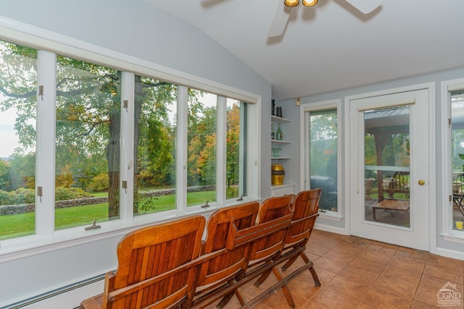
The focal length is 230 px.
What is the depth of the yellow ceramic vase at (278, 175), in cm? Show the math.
Edges: (277, 163), (277, 185)
True span ≈ 40.7 cm
Span in pixels = 185 - 163 = 22 px
Depth = focal length * true span / span in pixels = 230 * 40.7 / 22 = 425.5 cm
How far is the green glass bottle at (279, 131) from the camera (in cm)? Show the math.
Edges: (279, 123), (279, 140)
True span ≈ 33.7 cm
Span in pixels = 140 - 123 = 17 px
Depth = focal length * true span / span in pixels = 230 * 33.7 / 17 = 455.9 cm
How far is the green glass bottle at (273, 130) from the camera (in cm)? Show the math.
Edges: (272, 122), (272, 139)
True span ≈ 33.2 cm
Span in pixels = 139 - 122 = 17 px
Depth = focal length * true span / span in pixels = 230 * 33.2 / 17 = 449.2 cm
